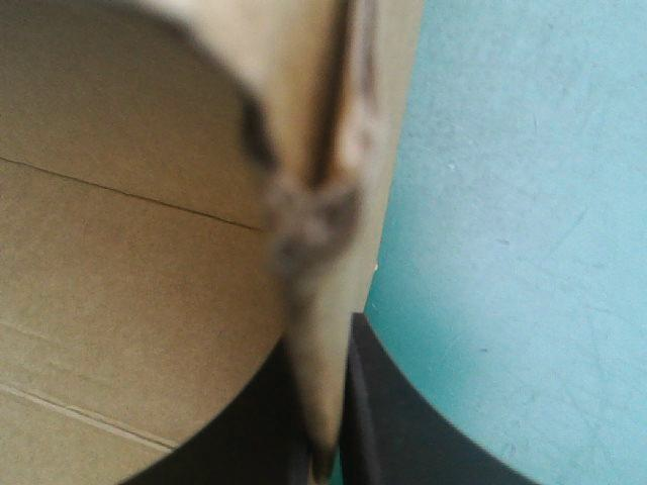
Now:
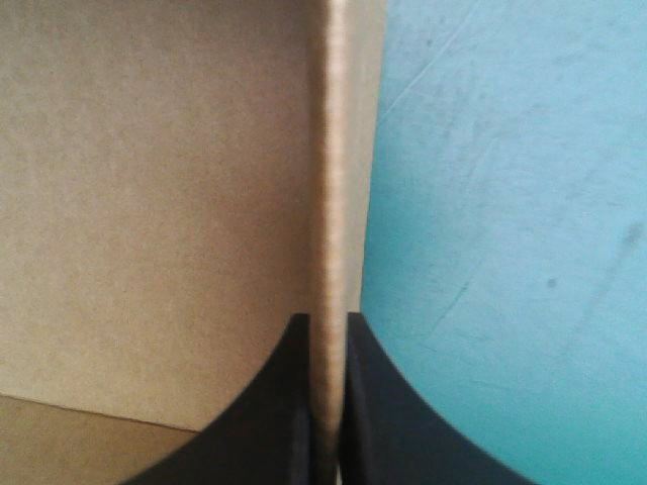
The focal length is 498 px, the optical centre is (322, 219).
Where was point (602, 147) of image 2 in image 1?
out of view
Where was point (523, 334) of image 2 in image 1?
[628, 261]
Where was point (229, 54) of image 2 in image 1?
out of view
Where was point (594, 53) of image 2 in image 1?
out of view
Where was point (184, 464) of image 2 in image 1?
on the gripper
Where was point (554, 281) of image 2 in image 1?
out of view
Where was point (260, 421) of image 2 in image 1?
on the gripper
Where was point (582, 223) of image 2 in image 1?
out of view
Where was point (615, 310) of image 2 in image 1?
out of view
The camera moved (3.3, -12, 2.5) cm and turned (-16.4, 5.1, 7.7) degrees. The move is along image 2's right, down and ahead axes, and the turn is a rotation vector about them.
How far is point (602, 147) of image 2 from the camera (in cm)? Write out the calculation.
Match in image 1: out of view, so can't triangulate
Depth ≈ 20.3 cm
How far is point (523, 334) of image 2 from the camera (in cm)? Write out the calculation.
Match in image 1: (628, 261)
Lens distortion: small
With the camera's turn undone = (628, 261) rotated by (16.4, -5.1, -7.7) degrees = (571, 81)
Shift in y = 81 - 334 = -253 px
Pixels from centre = 81 - 219 = -138 px
Depth = (focal length · move down - pixels from centre · move ahead) / shift = (498 · (-12) - (-138) · 2.5) / (-253) = (-5976 - (-345)) / (-253) = -5631 / (-253) = 22.3 cm
